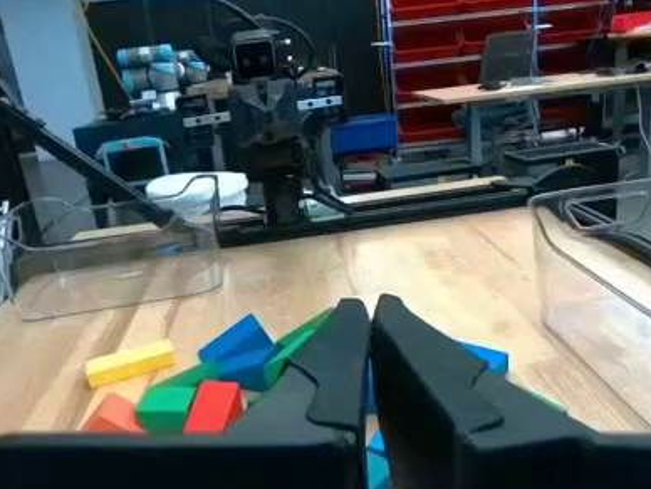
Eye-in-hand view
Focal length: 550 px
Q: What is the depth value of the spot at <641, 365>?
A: approximately 15.9 in
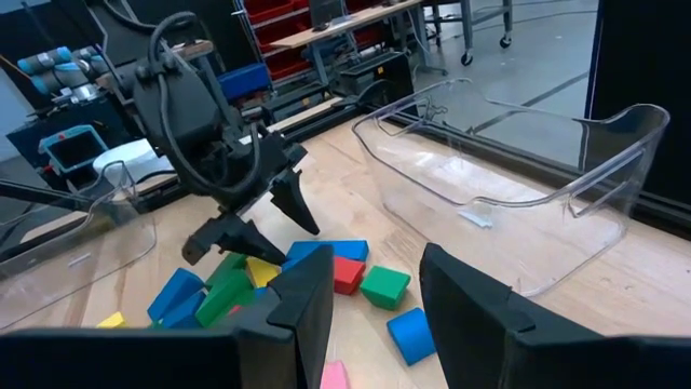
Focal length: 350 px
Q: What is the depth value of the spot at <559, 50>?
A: approximately 120.0 in
